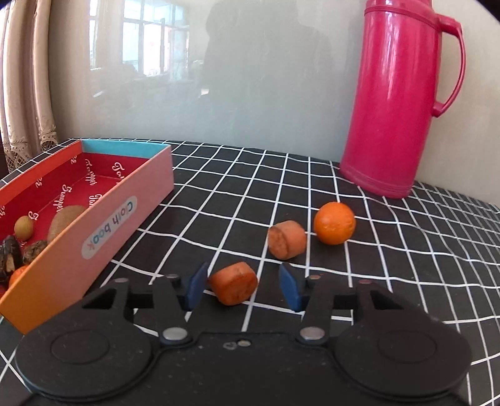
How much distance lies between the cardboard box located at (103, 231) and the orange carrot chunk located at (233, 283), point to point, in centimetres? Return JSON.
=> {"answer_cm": 11.0}
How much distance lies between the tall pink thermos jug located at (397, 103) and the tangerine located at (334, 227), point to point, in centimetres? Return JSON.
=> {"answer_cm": 20.7}
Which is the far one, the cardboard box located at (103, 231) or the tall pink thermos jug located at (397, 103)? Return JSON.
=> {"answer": "tall pink thermos jug"}
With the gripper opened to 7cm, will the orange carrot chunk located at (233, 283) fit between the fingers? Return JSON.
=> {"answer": true}
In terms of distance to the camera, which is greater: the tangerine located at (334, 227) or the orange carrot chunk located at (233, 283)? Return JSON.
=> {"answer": "tangerine"}
